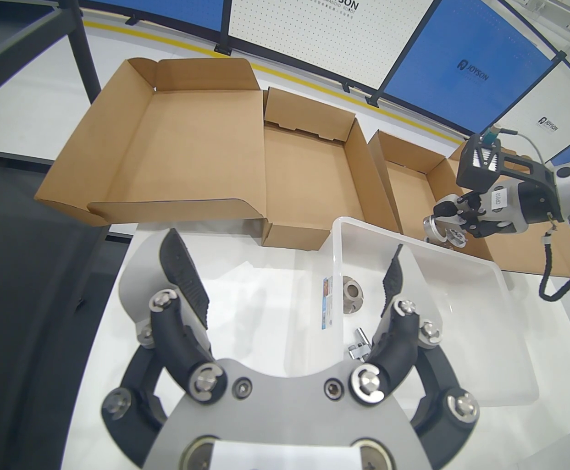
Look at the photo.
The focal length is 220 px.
Taking depth into account, the small fastener @ (359, 345) and the flanged bush @ (352, 295) are 6.8 centimeters apart.
Taking depth into account, pixel (381, 168) and pixel (340, 230) are 23.6 centimeters apart.
Taking depth into account, pixel (382, 37) and pixel (107, 195) are 230.7 centimeters apart.
Taking depth into account, pixel (488, 77) and pixel (83, 151) are 312.2 centimeters apart.
